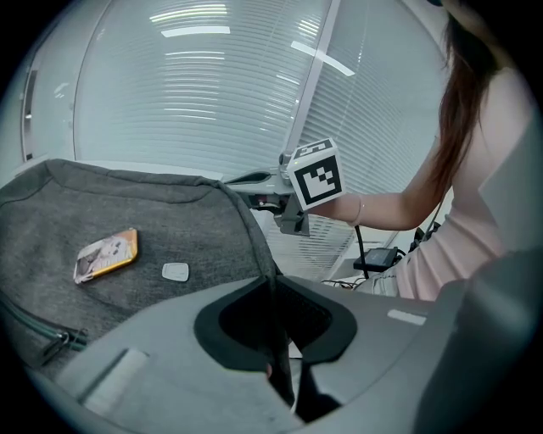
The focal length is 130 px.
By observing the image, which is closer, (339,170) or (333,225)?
(339,170)

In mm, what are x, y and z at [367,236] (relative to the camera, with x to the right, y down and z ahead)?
(579, 131, 661)

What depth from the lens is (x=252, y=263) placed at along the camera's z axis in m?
0.119

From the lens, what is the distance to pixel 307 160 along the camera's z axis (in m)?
0.131

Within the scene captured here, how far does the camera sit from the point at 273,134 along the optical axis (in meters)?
0.395

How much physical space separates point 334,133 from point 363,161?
7.91 inches

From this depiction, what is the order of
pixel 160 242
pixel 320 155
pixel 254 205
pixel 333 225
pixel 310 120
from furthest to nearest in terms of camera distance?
1. pixel 333 225
2. pixel 310 120
3. pixel 254 205
4. pixel 320 155
5. pixel 160 242

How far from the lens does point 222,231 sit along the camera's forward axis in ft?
0.433

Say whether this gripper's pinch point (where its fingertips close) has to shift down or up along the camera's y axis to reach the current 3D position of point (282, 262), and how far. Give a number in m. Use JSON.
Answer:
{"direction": "down", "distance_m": 0.211}

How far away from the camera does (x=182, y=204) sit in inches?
5.97

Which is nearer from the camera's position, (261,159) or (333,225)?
(261,159)

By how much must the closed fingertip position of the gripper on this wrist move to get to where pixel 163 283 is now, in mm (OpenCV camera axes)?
(-93, 0, -34)

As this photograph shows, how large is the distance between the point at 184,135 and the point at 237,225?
43.8cm

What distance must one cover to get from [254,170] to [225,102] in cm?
31.3

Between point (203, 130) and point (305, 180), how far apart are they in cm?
41.6

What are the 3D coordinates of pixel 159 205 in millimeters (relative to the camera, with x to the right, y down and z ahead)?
(-145, -13, 136)

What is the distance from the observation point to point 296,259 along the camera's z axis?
0.703 meters

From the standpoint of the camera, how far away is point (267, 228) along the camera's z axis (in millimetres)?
558

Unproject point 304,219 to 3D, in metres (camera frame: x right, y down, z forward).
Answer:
(0.057, 0.008, 0.218)

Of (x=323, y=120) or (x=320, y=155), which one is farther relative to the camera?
(x=323, y=120)

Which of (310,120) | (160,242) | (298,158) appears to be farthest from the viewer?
(310,120)

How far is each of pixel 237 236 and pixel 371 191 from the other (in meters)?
0.723

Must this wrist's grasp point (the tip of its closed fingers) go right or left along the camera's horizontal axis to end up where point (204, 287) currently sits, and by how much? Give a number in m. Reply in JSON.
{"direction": "left", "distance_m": 0.071}

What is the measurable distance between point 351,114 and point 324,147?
455mm

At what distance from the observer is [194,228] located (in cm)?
13.4

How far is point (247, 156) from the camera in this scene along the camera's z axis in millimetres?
423

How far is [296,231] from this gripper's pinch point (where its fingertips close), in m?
0.129
